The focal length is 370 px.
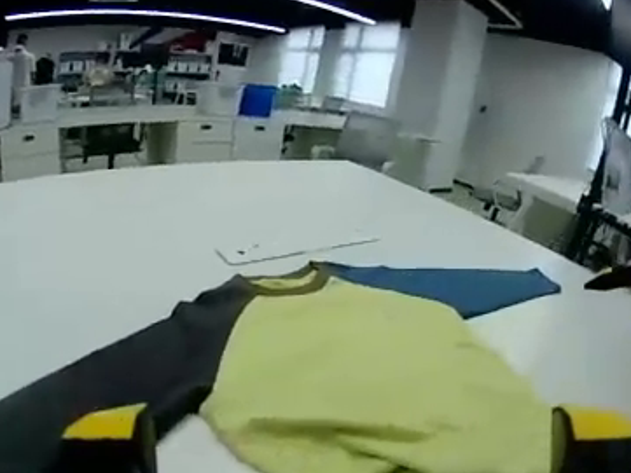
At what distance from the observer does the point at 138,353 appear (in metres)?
0.323

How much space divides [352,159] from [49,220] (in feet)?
8.281

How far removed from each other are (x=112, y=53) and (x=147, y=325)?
22.622ft

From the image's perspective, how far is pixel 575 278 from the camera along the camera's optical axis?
2.184 ft

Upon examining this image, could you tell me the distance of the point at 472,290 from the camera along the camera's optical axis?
54.2cm

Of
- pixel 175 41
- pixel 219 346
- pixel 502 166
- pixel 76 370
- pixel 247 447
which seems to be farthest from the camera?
pixel 175 41

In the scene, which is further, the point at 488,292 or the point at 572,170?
the point at 572,170

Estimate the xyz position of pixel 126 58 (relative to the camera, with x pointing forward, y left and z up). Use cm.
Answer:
(514.3, 324.7, 303.0)

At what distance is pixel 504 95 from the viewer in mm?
4711

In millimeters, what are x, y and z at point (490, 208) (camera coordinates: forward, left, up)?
(3424, -1753, 301)

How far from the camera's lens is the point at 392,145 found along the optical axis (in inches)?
112.81

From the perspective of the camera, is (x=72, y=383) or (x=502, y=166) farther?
(x=502, y=166)

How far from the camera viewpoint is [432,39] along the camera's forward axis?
416.7 cm

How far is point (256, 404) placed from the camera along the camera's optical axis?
0.283 meters

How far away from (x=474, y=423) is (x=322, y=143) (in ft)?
10.918

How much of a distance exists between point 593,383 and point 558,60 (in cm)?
551.2

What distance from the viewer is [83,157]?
279.7cm

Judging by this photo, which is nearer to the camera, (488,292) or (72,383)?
(72,383)

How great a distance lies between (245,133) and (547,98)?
14.139 ft

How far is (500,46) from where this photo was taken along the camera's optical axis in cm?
461.5

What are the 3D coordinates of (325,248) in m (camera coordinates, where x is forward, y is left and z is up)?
(0.620, -0.018, -0.020)

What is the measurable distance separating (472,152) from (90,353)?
5.722 m

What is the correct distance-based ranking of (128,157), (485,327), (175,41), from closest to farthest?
(485,327)
(128,157)
(175,41)
